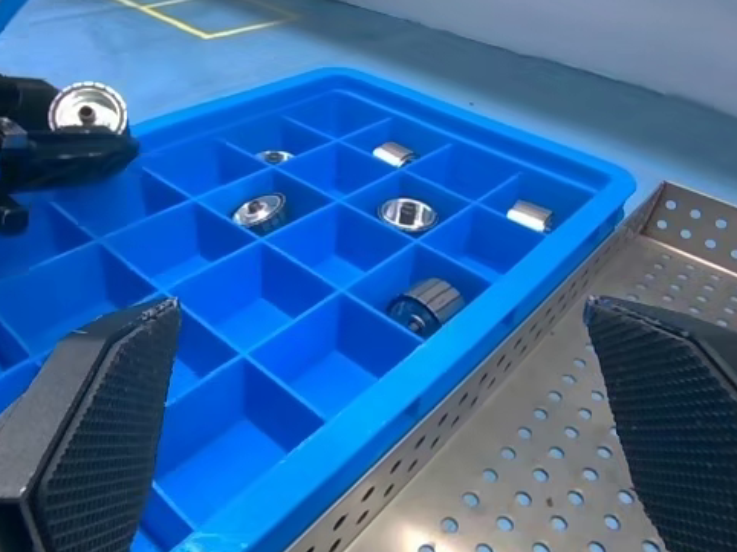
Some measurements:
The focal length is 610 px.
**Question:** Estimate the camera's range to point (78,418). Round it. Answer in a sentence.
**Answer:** Looking through the camera, point (78,418) is about 0.06 metres away.

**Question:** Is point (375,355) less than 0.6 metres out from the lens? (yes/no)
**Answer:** yes

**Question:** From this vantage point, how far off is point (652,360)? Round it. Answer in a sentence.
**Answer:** The camera sees point (652,360) at a depth of 0.09 metres.

